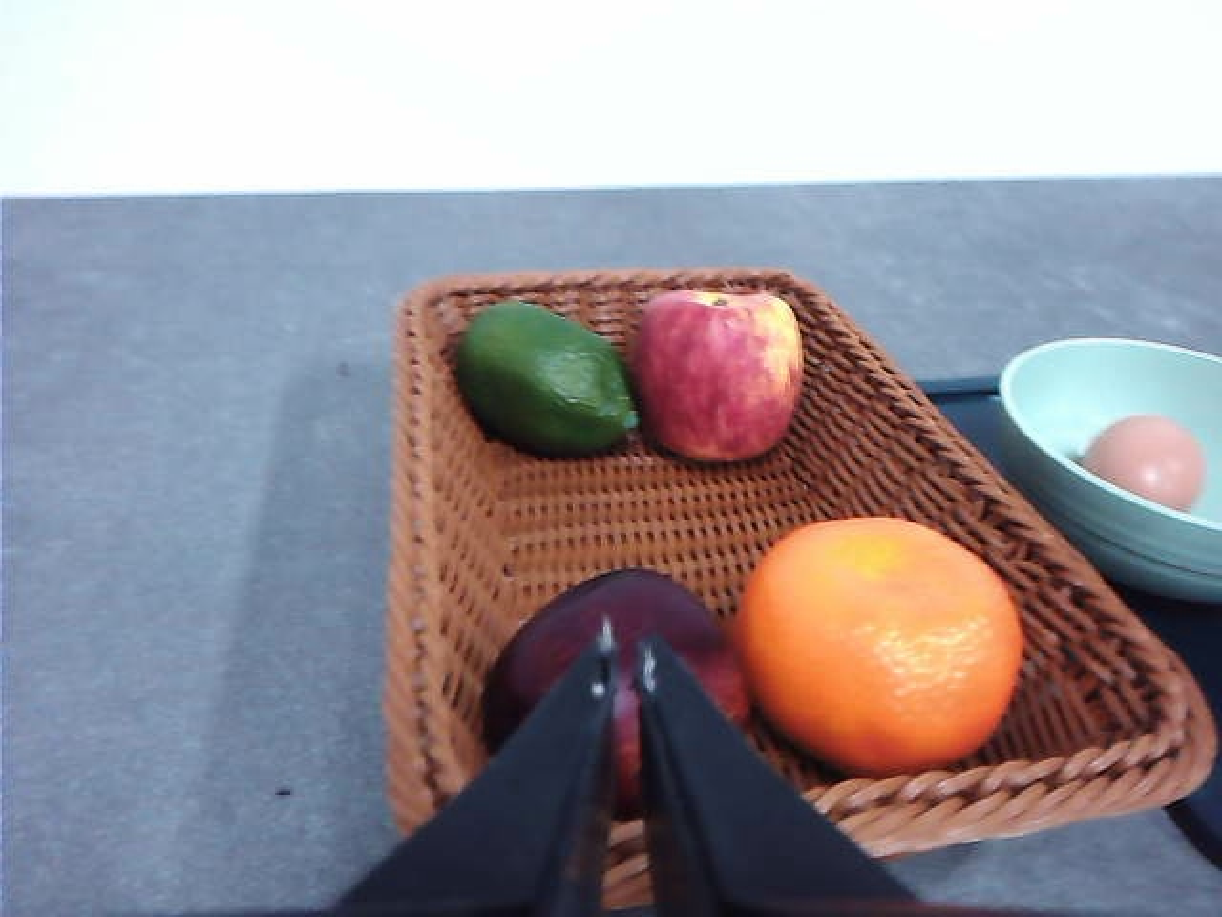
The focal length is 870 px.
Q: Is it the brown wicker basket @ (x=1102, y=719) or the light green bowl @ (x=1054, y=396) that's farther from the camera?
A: The light green bowl.
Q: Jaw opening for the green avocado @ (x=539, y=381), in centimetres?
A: Around 8.0 centimeters.
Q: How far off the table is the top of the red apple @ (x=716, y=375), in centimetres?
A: Around 8.3 centimeters.
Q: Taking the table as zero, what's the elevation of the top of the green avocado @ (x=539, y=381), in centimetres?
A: Around 6.7 centimeters.
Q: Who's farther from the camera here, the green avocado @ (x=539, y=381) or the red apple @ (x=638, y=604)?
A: The green avocado.
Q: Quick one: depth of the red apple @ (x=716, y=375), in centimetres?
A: Around 33.6 centimeters.
